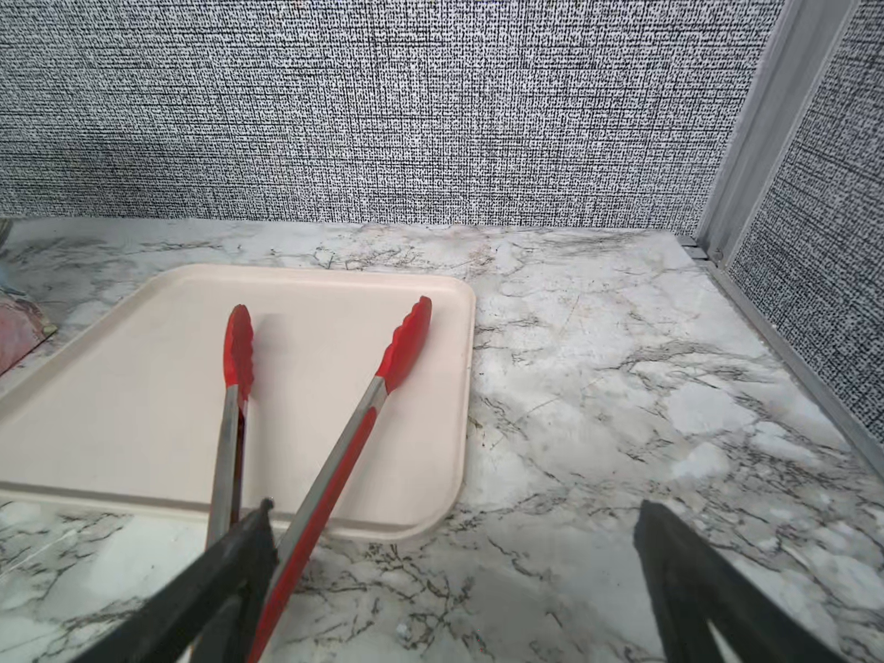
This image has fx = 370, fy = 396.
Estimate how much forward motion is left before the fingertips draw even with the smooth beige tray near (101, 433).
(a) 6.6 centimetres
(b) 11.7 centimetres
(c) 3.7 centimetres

(b)

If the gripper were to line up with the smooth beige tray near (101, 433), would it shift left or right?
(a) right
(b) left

(b)

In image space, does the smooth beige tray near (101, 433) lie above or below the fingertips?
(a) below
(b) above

(b)

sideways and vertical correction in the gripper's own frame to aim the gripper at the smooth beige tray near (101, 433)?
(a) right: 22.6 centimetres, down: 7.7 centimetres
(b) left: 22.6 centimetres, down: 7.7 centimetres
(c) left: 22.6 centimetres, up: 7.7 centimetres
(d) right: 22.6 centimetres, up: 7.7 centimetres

(b)

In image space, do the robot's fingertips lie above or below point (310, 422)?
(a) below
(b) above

(a)

